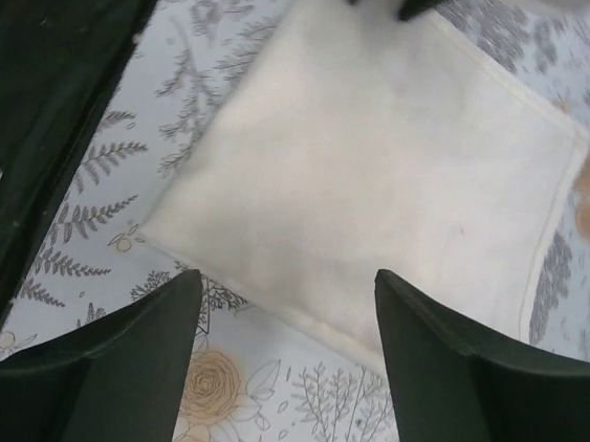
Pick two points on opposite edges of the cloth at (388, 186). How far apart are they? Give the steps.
True size ≈ 24.8 cm
Endpoints: (238, 88), (535, 283)
Size in pixels = √((535 − 238)² + (283 − 88)²) = 355 px
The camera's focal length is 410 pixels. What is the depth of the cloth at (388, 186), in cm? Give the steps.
Distance from the camera = focal length × true size / size in pixels = 410 × 24.8 / 355 = 28.6 cm
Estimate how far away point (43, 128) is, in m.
0.222
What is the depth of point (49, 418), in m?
0.056
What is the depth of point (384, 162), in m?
0.274
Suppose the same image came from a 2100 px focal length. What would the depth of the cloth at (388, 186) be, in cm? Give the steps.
Distance from the camera = focal length × true size / size in pixels = 2100 × 24.8 / 355 = 146.7 cm
